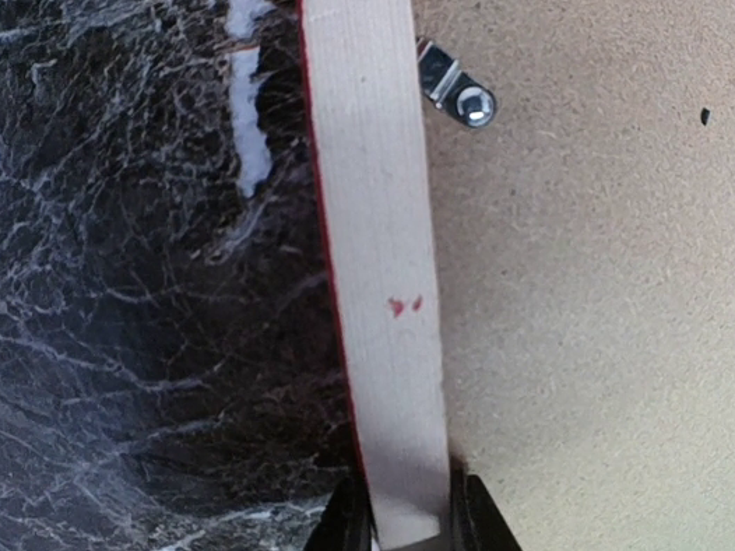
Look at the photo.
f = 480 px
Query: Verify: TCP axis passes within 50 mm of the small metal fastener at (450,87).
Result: no
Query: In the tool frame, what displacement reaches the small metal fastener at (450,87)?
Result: right: 6 mm, up: 79 mm, forward: 17 mm
